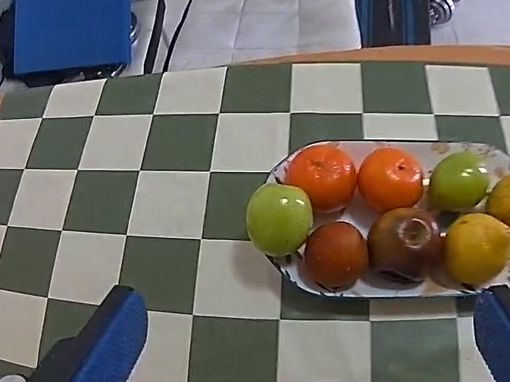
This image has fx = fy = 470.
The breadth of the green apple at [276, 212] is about 5.4cm.
